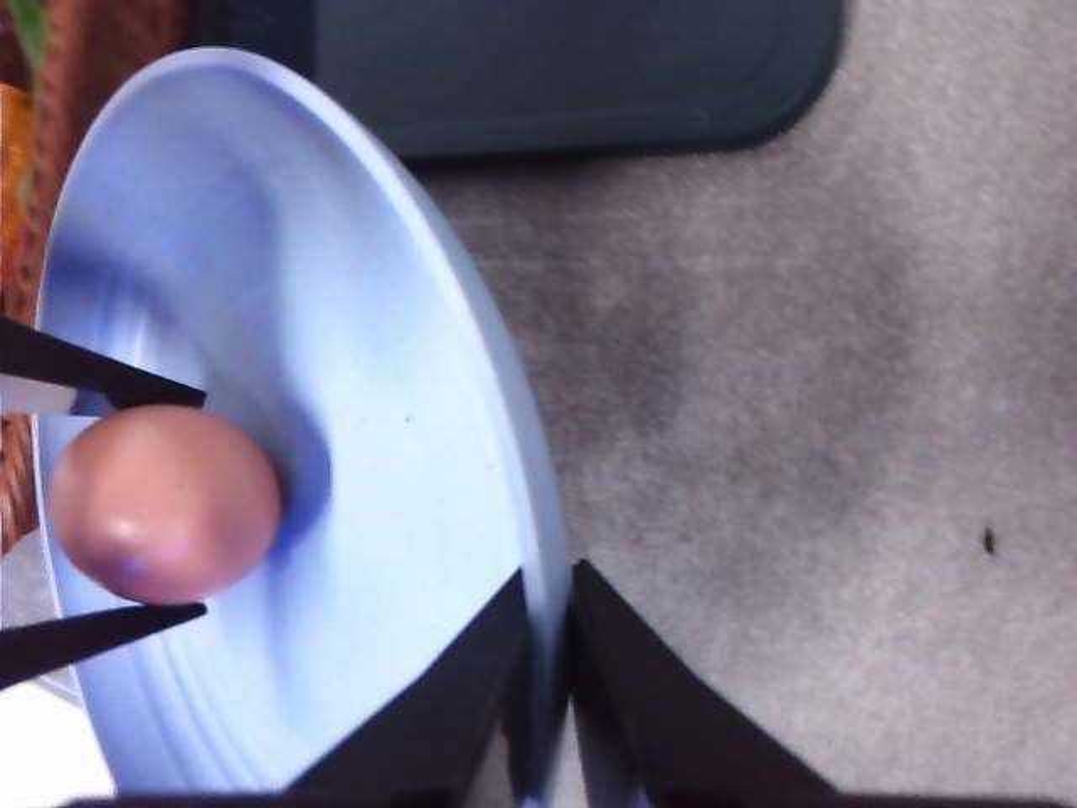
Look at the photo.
1. Tell me the coordinates of the egg in the camera's frame of reference, where the axes are x forward, y left, z up, in cm.
[16.1, 8.2, -2.1]
